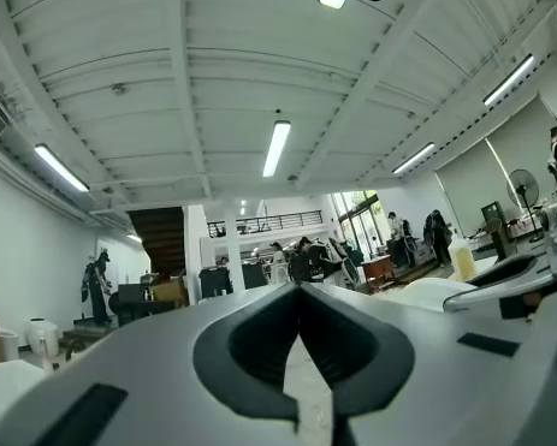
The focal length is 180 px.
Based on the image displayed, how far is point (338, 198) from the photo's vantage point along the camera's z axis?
612.3cm

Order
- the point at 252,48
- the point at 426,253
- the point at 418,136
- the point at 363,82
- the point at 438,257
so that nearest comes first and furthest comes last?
the point at 252,48 < the point at 363,82 < the point at 418,136 < the point at 438,257 < the point at 426,253

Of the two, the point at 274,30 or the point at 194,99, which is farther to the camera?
the point at 194,99

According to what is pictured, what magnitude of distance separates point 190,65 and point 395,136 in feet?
11.438

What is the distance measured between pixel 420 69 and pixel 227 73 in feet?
7.685

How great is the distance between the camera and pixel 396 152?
3.325 metres

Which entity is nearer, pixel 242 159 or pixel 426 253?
pixel 242 159

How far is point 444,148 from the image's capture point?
3.477 meters

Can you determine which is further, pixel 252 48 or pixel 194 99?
pixel 194 99

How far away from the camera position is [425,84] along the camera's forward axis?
1.593 metres

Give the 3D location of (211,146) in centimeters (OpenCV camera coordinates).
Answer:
(-99.6, -108.5, 240.6)

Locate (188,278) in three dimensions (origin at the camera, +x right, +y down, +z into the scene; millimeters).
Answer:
(-1713, 1086, 3331)

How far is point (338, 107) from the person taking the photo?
2.000m

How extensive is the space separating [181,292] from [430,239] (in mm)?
5588

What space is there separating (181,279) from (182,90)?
314.8 centimetres

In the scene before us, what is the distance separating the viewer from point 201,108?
1.742 meters

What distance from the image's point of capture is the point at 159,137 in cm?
201.9

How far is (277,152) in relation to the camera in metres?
2.307

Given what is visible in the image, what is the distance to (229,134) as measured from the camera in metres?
2.233

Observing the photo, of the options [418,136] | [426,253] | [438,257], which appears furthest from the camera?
[426,253]

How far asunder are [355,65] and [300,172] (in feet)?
7.781

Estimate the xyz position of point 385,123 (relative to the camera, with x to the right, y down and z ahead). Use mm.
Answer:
(1772, -1615, 2400)

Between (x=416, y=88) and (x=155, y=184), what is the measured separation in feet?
15.313
